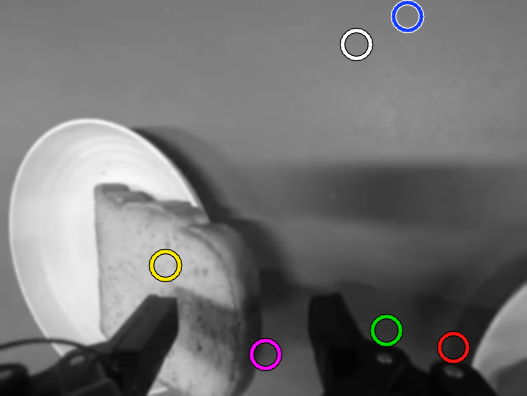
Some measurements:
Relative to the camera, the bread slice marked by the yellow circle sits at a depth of 17.5 centimeters.
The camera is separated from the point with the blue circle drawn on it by 15.3 centimeters.
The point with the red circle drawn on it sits 16.6 centimeters from the camera.
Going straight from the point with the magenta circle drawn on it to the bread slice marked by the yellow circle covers 9.5 centimeters.
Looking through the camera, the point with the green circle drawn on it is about 17.9 centimeters away.
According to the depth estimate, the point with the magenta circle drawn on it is 21.3 centimeters from the camera.
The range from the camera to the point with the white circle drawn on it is 16.3 centimeters.
